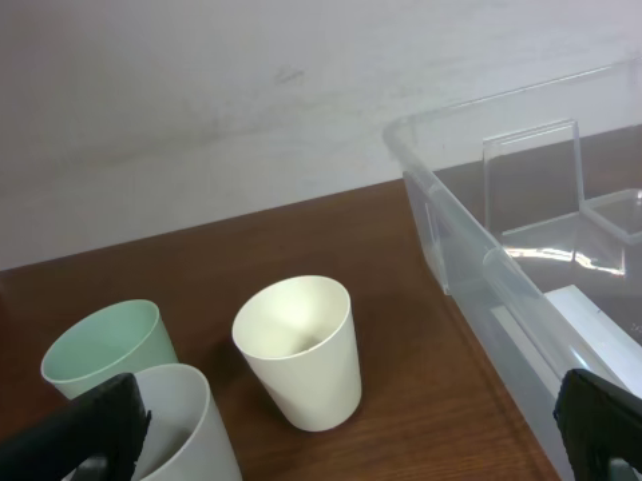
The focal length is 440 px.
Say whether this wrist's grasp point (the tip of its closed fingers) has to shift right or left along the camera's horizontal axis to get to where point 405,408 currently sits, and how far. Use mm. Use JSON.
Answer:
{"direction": "right", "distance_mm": 51}

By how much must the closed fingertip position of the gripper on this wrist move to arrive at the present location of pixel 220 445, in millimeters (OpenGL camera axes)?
(-59, -74, -137)

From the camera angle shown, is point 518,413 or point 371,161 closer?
point 518,413

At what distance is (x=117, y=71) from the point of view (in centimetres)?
56.0

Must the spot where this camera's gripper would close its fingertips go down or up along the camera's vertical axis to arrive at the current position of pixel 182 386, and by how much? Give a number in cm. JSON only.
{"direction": "down", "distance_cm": 5.3}

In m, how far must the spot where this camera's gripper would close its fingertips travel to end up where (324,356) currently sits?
0.15

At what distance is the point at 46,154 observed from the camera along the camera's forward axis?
0.61 m

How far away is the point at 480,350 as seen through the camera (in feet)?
1.02

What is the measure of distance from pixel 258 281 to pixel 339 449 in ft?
0.77

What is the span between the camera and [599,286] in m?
0.33

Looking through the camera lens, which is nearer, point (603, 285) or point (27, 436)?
point (27, 436)

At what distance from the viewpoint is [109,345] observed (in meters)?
0.34

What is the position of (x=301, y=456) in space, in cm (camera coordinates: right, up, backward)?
(-1.2, -13.9, -27.9)

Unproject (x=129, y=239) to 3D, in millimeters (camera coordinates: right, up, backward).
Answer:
(-287, 1, -676)

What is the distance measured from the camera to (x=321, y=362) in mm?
249

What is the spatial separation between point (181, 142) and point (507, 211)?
42.8 cm

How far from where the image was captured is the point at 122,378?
9.1 centimetres

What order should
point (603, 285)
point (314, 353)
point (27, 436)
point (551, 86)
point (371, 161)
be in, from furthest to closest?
1. point (371, 161)
2. point (551, 86)
3. point (603, 285)
4. point (314, 353)
5. point (27, 436)

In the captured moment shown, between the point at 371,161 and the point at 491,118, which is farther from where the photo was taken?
the point at 371,161

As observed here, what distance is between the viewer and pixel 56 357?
309 millimetres

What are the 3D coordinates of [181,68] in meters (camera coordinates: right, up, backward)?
(-0.173, 0.215, -0.557)

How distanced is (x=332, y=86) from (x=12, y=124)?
1.380ft

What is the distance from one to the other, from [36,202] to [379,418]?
1.961 ft

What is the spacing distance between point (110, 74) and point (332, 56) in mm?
278

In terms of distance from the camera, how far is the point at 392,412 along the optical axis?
0.29 m

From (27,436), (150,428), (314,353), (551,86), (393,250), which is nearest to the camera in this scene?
(27,436)

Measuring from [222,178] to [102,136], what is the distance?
0.534ft
